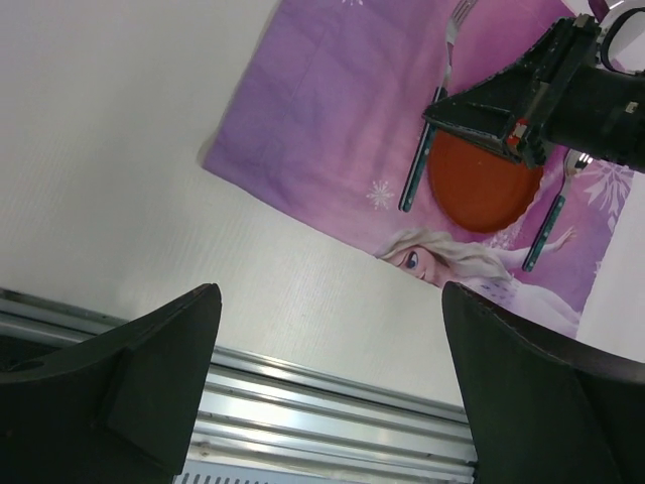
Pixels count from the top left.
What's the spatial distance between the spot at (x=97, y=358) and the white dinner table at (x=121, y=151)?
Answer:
approximately 30.6 centimeters
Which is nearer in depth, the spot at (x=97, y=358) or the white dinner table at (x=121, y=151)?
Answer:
the spot at (x=97, y=358)
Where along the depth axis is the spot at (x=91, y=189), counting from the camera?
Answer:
approximately 33.1 centimeters
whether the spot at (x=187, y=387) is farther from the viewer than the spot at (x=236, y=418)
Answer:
no
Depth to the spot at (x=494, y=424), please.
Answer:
approximately 10.2 centimeters
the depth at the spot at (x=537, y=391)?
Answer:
approximately 8.0 centimeters
